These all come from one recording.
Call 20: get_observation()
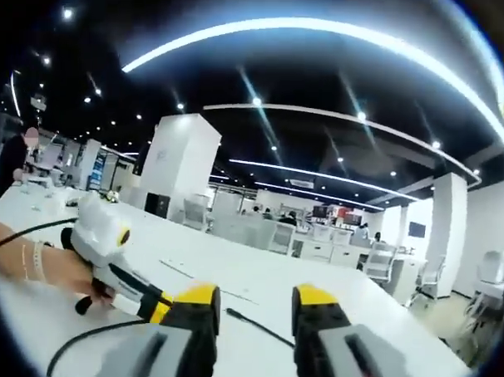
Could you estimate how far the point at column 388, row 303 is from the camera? 0.33 metres
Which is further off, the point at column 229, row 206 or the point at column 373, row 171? The point at column 373, row 171
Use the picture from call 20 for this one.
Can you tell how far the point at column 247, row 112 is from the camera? 3.18 metres
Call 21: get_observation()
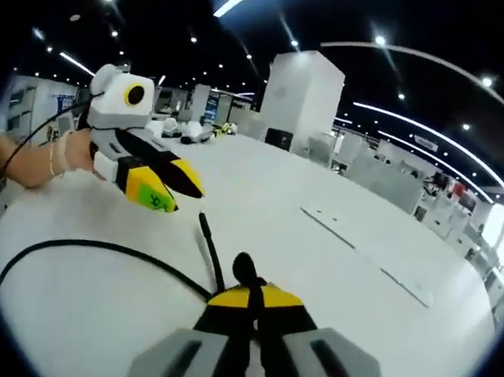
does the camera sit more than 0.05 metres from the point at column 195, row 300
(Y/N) Y
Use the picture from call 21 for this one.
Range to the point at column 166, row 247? 0.15 metres
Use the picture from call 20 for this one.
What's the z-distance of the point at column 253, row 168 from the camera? 5.25 metres
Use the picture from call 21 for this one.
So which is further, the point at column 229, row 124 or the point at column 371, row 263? The point at column 229, row 124
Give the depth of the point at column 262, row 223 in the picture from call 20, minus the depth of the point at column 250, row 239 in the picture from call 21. 0.91 metres
